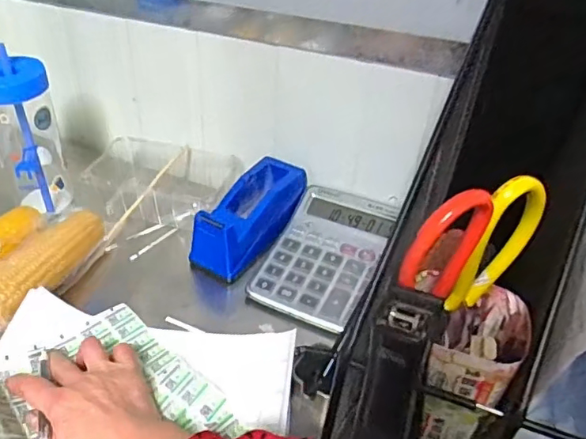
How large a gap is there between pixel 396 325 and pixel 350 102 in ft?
1.040

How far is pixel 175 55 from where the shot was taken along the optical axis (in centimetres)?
63.7

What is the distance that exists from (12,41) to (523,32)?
0.641m

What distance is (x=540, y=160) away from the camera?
0.458 meters

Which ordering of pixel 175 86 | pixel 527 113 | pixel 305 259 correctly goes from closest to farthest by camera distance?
pixel 527 113 < pixel 305 259 < pixel 175 86

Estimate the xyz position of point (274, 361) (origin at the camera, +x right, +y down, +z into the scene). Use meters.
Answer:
(-0.016, 0.122, 0.461)

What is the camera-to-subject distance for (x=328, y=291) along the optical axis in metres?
0.546

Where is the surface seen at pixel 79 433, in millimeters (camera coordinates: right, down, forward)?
(-154, 155, 370)

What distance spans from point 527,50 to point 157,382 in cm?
39.6

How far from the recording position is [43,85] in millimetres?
572

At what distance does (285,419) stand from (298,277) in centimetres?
16.6

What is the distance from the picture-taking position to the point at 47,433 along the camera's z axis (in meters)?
0.389

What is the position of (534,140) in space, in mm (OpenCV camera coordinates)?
(186, -60, 459)

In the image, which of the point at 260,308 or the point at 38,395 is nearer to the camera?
the point at 38,395

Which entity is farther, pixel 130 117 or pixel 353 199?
pixel 130 117

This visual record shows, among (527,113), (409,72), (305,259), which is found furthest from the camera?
(305,259)

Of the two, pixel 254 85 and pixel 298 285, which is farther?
pixel 254 85

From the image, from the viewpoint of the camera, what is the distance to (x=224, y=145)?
676mm

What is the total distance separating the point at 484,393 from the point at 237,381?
206mm

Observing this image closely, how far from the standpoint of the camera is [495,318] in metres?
0.388

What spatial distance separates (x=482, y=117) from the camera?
49.4cm

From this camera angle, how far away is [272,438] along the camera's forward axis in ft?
1.155

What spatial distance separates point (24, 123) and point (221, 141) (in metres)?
0.229
